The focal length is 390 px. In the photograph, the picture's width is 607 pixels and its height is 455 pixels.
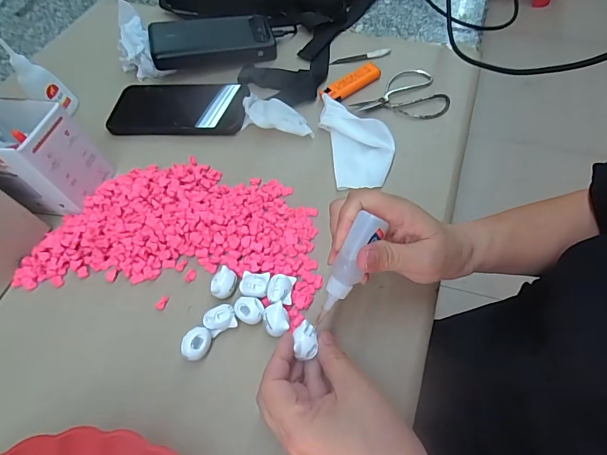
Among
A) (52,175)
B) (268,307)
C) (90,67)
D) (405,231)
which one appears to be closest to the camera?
(405,231)

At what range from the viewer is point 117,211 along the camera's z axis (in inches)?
15.67

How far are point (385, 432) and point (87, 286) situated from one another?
11.86 inches

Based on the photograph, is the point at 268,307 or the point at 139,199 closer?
the point at 268,307

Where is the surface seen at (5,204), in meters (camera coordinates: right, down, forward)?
(-0.266, -0.021, 0.377)

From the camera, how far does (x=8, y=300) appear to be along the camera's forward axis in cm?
39.0

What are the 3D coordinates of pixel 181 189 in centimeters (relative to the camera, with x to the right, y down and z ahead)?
(-12.0, -3.8, 40.0)

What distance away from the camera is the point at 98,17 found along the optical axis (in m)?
0.662

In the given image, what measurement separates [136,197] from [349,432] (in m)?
0.293

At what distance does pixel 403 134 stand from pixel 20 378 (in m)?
0.426

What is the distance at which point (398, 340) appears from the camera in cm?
31.4

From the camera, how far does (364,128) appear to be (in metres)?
0.420

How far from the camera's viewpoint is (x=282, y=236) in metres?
0.374

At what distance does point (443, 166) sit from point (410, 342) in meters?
0.197

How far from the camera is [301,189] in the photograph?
45.2 cm

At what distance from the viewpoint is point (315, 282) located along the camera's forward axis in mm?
349

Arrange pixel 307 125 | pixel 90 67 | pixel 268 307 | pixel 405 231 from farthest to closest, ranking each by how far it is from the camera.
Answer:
pixel 90 67 → pixel 307 125 → pixel 268 307 → pixel 405 231

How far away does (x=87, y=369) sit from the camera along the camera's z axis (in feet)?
1.155

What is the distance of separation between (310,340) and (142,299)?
0.569 ft

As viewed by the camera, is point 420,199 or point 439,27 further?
point 439,27

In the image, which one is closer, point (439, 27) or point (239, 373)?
point (239, 373)

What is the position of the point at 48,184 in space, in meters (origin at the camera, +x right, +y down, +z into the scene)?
(-0.236, -0.041, 0.388)

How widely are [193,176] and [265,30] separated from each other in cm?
24.4
